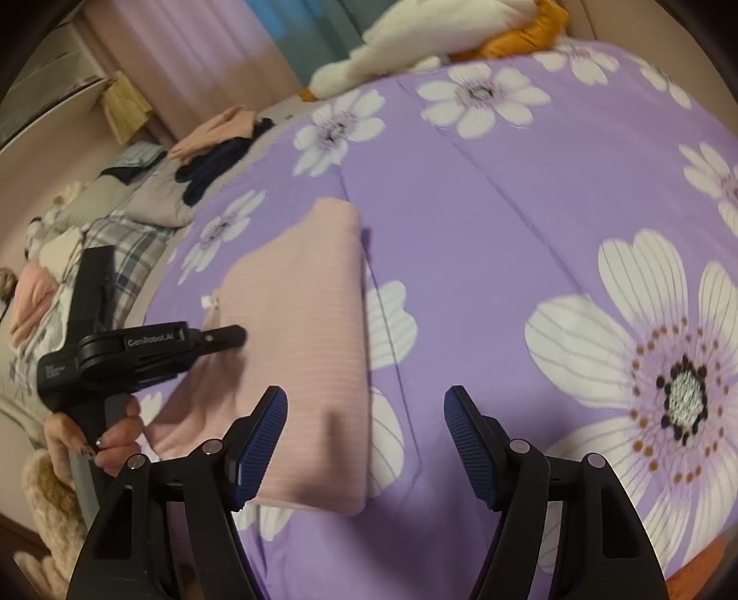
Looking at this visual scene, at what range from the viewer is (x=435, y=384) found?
165 millimetres

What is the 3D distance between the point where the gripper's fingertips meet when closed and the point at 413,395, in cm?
4.6

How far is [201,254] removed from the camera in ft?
1.647

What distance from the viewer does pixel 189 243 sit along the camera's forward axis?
0.597 metres

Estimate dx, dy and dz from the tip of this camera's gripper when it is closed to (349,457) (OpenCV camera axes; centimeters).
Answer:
(-1.2, 4.1, 1.6)

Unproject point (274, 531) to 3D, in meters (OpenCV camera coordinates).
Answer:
(-0.062, 0.142, 0.142)

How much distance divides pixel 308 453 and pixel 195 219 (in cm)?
77.6

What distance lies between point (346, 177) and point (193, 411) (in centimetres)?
35.8

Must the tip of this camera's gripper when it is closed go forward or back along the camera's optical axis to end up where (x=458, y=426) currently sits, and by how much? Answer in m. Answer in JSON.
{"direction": "back", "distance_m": 0.032}

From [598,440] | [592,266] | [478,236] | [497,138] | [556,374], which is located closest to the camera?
[598,440]

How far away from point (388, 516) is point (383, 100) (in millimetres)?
613

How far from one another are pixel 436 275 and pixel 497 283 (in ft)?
0.158

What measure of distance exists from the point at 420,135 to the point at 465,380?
1.205ft

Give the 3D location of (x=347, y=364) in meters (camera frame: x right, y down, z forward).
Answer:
(-0.013, 0.029, 0.177)

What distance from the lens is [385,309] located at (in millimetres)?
213

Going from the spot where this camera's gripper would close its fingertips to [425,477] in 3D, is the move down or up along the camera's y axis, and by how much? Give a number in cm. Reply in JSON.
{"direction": "down", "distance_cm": 4.9}

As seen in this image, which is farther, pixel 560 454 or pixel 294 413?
pixel 294 413

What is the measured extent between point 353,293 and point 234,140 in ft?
2.222

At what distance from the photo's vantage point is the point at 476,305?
182 millimetres

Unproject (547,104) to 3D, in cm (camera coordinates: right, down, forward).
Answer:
(27.5, -32.7, 27.8)

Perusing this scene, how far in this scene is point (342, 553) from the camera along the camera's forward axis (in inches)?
4.80

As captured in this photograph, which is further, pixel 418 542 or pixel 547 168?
pixel 547 168

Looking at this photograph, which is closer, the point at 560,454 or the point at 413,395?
the point at 560,454

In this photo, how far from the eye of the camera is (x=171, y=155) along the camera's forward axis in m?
0.565

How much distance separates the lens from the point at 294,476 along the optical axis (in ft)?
0.461

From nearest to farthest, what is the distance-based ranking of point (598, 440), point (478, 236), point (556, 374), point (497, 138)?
1. point (598, 440)
2. point (556, 374)
3. point (478, 236)
4. point (497, 138)

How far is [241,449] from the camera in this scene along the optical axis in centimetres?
7.3
